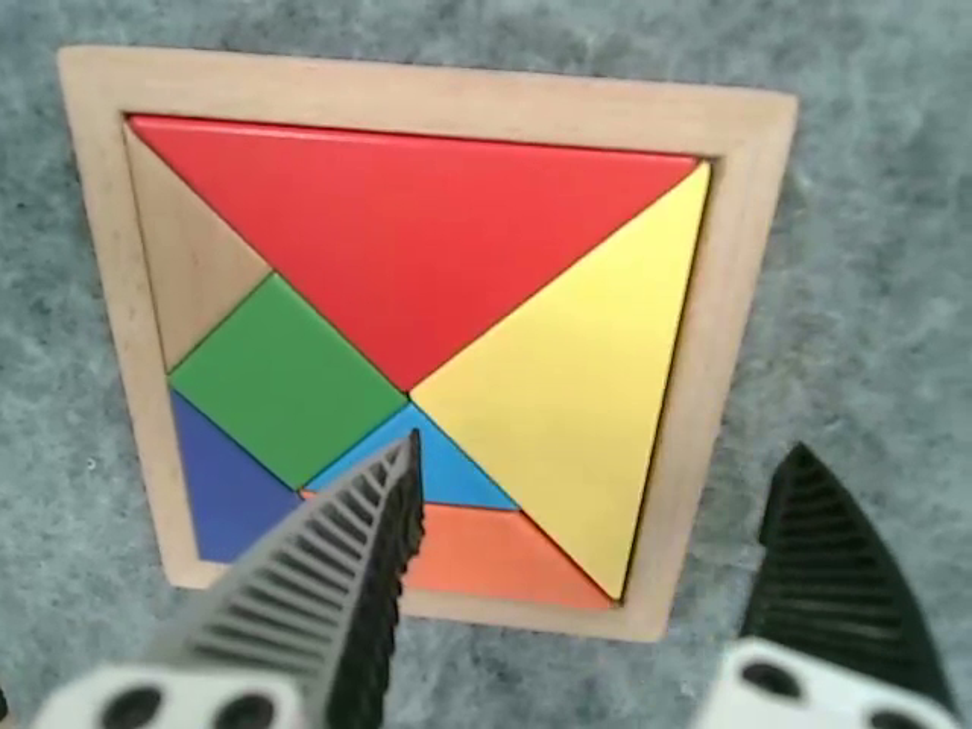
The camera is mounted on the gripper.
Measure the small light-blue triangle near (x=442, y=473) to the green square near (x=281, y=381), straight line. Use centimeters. ~3.8cm
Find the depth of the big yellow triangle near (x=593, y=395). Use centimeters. ~13.5cm
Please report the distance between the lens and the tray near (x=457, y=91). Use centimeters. ~11.2cm
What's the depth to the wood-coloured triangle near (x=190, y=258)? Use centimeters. ~12.9cm
